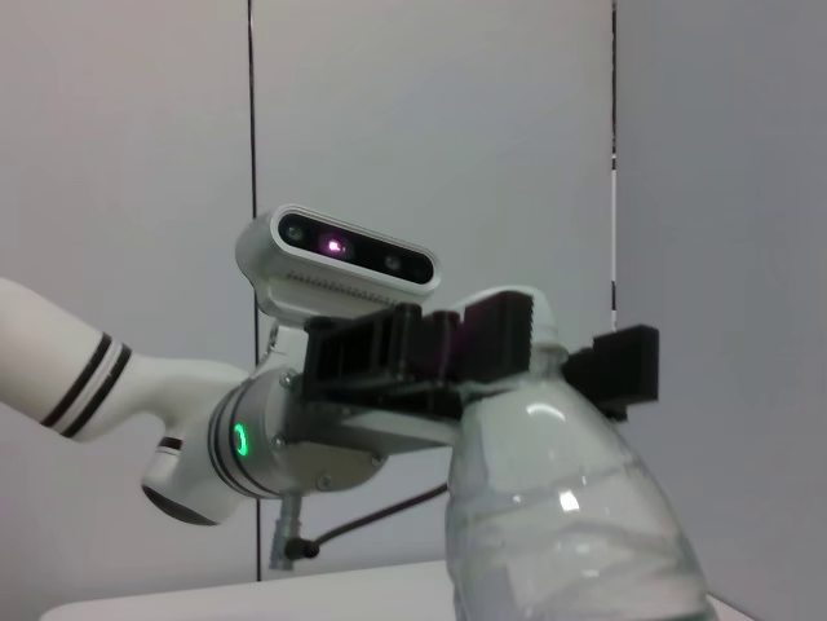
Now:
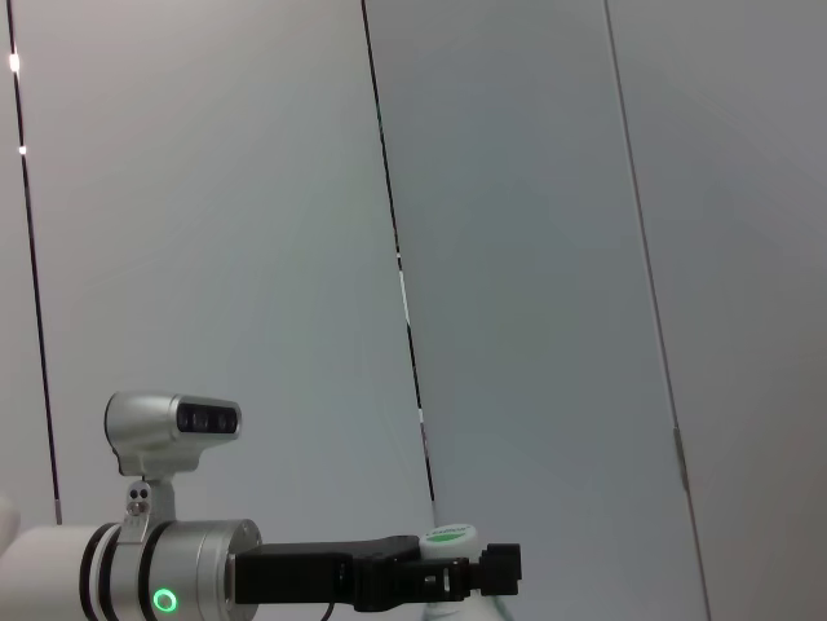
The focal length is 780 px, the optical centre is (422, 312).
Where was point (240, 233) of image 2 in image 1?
[450, 124]
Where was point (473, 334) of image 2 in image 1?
[689, 257]
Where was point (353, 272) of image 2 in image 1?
[561, 175]
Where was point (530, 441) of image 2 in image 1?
[739, 384]
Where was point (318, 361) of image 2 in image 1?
[513, 266]
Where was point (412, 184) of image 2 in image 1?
[641, 82]
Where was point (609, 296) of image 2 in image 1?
out of view
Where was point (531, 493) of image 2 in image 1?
[732, 438]
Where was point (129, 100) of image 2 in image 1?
out of view
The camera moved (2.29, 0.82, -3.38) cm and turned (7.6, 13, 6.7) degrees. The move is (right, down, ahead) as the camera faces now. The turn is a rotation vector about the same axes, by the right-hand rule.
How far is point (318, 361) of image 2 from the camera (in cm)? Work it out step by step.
In image 1: (513, 266)
Lens distortion: small
With the camera's turn undone = (513, 266) rotated by (-7.6, -13, -6.7) degrees = (335, 370)
Parallax in x = 335 - 318 = 17 px
Pixels from centre = 335 - 422 = -87 px
Depth = (focal length × move right - pixels from centre × move ahead) / parallax = (780 × 2.29 - (-87) × (-3.38)) / 17 = (1786.2 - 294.06) / 17 = 1492.14 / 17 = 87.8 cm
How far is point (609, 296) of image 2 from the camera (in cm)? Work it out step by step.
In image 1: out of view, so can't triangulate
Depth ≈ 65.6 cm
